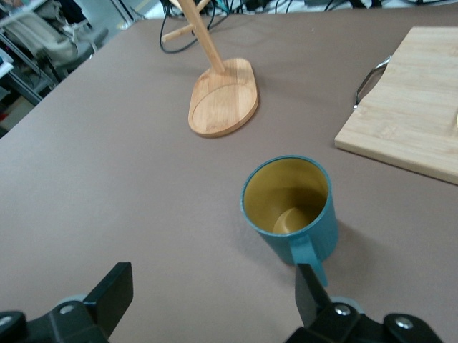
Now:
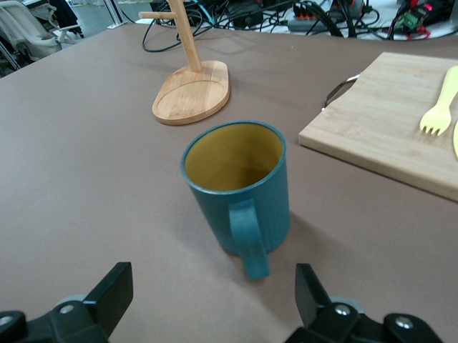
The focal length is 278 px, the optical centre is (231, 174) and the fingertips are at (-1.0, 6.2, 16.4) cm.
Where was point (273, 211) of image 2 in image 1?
[325, 235]
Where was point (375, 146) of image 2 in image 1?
[412, 147]
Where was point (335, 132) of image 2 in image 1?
[370, 134]
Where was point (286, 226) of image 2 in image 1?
[336, 238]
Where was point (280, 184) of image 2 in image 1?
[329, 216]
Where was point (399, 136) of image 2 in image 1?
[436, 133]
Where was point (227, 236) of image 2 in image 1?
[288, 256]
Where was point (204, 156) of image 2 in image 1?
[256, 190]
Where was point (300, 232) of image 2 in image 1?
[348, 239]
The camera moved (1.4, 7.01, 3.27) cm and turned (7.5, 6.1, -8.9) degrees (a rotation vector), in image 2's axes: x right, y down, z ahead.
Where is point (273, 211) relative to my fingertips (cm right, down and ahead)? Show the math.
In image 1: (325, 235)
Lens distortion: small
Corrected for the turn = (325, 235) rotated by (-7.5, -6.1, 8.9) degrees = (283, 284)
Parallax in y = 284 − 211 = 73 px
Pixels from centre = 284 − 174 = 110 px
Depth = (focal length × move down − pixels from centre × move ahead) ÷ parallax = (278 × 7.01 − 110 × 3.27) ÷ 73 = (1948.78 − 359.7) ÷ 73 = 1589.08 ÷ 73 = 21.8 cm
Right of the camera = (x − centre x) × depth ÷ focal length = (273 − 231) × 21.8 ÷ 278 = 3.3 cm
Down from the camera = (y − centre y) × depth ÷ focal length = (211 − 174) × 21.8 ÷ 278 = 2.9 cm
Offset = (right, down, depth) − fingertips = (3.3, 2.9, 21.8) − (-1.0, 6.2, 16.4) = (4.3, -3.3, 5.4) cm
Is that point where the fingertips would close? no
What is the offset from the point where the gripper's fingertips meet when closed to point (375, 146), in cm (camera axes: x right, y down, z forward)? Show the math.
In image 1: (412, 147)
Lens distortion: small
Corrected for the turn = (412, 147) rotated by (-7.5, -6.1, 8.9) degrees = (372, 208)
Parallax in y = 208 − 146 = 62 px
Pixels from centre = 208 − 174 = 34 px
Depth = (focal length × move down − pixels from centre × move ahead) ÷ parallax = (278 × 7.01 − 34 × 3.27) ÷ 62 = (1948.78 − 111.18) ÷ 62 = 1837.6 ÷ 62 = 29.6 cm
Right of the camera = (x − centre x) × depth ÷ focal length = (375 − 231) × 29.6 ÷ 278 = 15.3 cm
Down from the camera = (y − centre y) × depth ÷ focal length = (146 − 174) × 29.6 ÷ 278 = -3.0 cm
Offset = (right, down, depth) − fingertips = (15.3, -3.0, 29.6) − (-1.0, 6.2, 16.4) = (16.3, -9.2, 13.2) cm
Is that point where the fingertips would close? no
